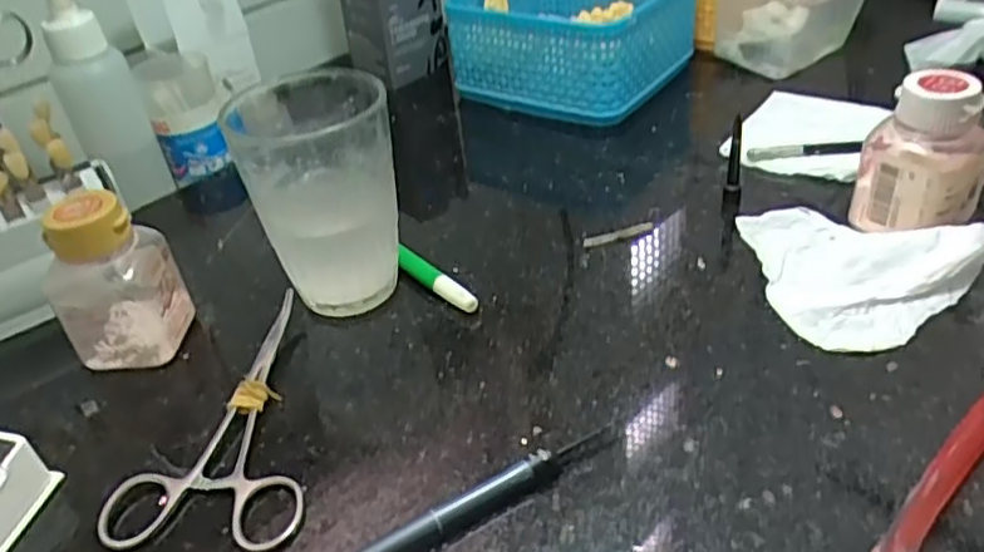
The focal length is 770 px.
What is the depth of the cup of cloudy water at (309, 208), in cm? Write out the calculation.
Edge pixels: (319, 67), (319, 315)
Real span: about 10.8 cm
Span in the image = 315 - 67 = 248 px
Depth = focal length * real span / span in the image = 770 * 10.8 / 248 = 33.5 cm
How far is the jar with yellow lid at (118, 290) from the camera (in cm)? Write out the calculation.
Edge pixels: (109, 190), (109, 370)
Real span: about 7.5 cm
Span in the image = 370 - 190 = 180 px
Depth = focal length * real span / span in the image = 770 * 7.5 / 180 = 32.1 cm
